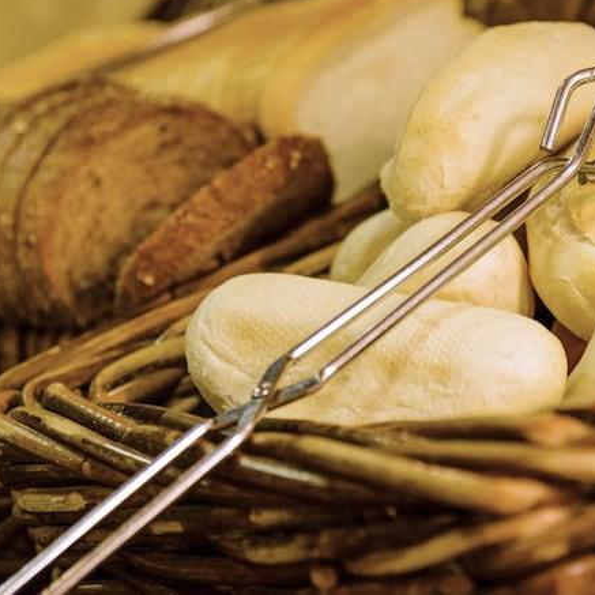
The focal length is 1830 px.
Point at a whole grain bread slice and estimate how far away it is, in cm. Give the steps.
Pixel: (226, 217)
Edges: (115, 296), (324, 151)
Size in pixels = sqrt((324 - 115)**2 + (296 - 151)**2) = 254 px
True size ~ 8.6 cm
Distance from the camera = focal length * true size / size in pixels = 1830 * 8.6 / 254 = 62.0 cm
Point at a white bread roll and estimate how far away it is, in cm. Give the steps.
Pixel: (387, 369)
Edges: (185, 334), (567, 375)
Size in pixels = sqrt((567 - 185)**2 + (375 - 334)**2) = 384 px
True size ~ 10.3 cm
Distance from the camera = focal length * true size / size in pixels = 1830 * 10.3 / 384 = 49.1 cm
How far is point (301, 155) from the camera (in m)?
0.634
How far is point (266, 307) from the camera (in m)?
0.511
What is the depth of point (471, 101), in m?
0.536
